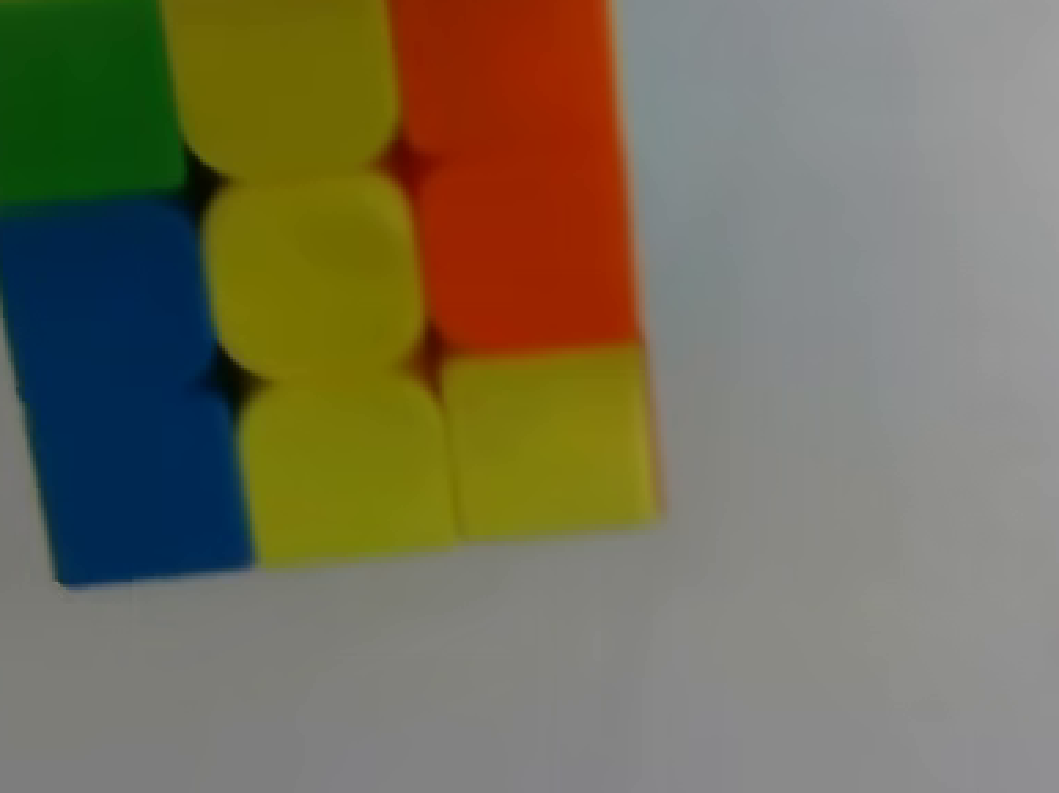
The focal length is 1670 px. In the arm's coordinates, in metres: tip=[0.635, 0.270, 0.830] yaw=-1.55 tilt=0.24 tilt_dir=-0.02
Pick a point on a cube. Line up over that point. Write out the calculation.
Cube: at (311, 253)
Going straight down, the gripper lands at: (383, 437)
Gap right in the image: about -0.006 m
Gap up in the image: about 0.017 m
Image right, in the arm's axes = (cos(yaw), sin(yaw)) = (cos(-1.55), sin(-1.55)) = (0.021, -1.000)
Image up, in the arm's axes = (-sin(yaw), cos(yaw)) = (1.000, 0.021)
Move = gap right * image right + gap up * image up = -0.006 * (0.021, -1.000) + 0.017 * (1.000, 0.021) = (0.017, 0.006) m
New position = tip + move = (0.635, 0.270) + (0.017, 0.006) = (0.652, 0.276) m
Distance to move = sqrt(0.017^2 + 0.006^2) = 0.018 m
Lined up already (within 0.02 m)? 0.018 < 0.02, so yes
